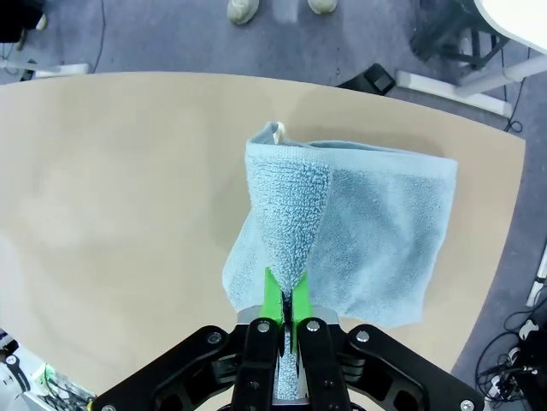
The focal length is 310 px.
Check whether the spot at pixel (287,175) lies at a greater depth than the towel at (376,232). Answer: no
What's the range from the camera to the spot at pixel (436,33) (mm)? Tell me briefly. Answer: 823 mm or so.
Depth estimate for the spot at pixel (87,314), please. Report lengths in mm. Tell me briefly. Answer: Looks like 430 mm.
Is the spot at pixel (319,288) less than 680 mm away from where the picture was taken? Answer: yes
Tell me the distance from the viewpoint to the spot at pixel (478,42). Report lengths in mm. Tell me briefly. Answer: Its depth is about 966 mm.
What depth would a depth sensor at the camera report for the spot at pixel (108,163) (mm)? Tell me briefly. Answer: 364 mm from the camera.
